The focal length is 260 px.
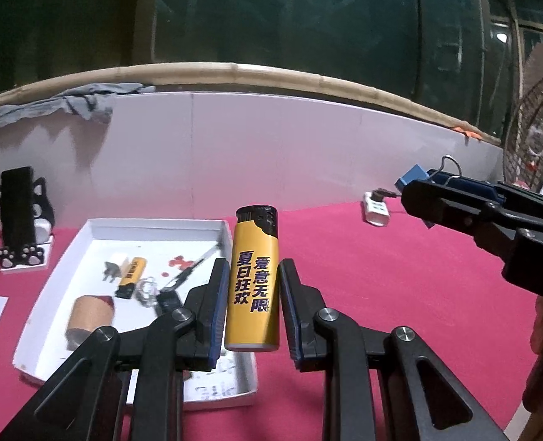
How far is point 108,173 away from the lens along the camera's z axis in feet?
1.286

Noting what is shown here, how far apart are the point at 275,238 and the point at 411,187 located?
76 millimetres

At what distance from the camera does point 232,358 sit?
253mm

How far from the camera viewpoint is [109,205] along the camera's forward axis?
41.8 cm

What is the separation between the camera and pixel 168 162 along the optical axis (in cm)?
43.3

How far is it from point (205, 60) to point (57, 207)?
48.5 cm

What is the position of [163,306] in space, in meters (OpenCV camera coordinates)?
(-0.127, 0.105, 0.277)

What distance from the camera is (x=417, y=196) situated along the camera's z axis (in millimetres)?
115

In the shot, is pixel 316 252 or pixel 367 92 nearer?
pixel 316 252

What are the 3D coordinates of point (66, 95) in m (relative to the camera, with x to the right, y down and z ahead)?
(-0.356, -0.216, 0.301)

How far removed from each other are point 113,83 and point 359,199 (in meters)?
0.646

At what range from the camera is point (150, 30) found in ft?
1.245

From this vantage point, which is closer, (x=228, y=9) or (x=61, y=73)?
(x=61, y=73)

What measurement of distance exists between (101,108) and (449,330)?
64.3 cm

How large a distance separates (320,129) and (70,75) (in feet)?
1.737

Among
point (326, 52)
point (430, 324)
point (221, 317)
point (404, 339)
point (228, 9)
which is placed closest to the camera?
point (404, 339)

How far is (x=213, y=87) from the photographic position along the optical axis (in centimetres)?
43.8

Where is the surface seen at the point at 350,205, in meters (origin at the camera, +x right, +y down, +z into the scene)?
(0.207, -0.036, 0.647)

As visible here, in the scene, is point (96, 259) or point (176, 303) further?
point (96, 259)

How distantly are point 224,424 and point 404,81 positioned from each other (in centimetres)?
106.1

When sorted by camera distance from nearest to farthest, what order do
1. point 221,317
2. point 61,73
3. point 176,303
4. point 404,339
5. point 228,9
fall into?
point 404,339
point 221,317
point 176,303
point 61,73
point 228,9

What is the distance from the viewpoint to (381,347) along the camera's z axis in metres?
0.072

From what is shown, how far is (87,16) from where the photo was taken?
13.41 inches
